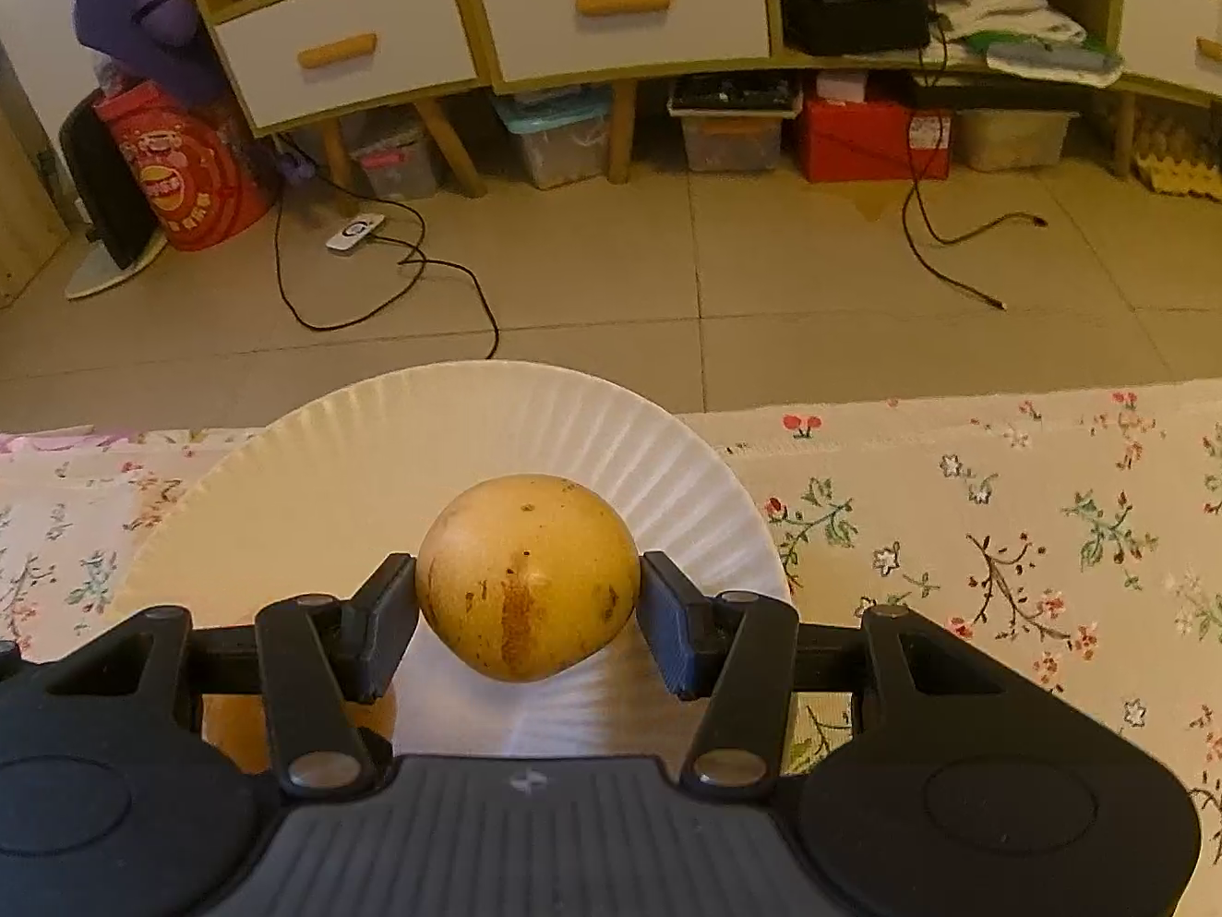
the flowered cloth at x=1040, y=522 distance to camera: 7.1 inches
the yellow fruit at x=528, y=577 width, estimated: 1.6 inches
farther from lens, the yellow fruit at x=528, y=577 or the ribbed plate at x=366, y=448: The ribbed plate
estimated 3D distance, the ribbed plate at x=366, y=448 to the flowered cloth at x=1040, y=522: 9.1 inches
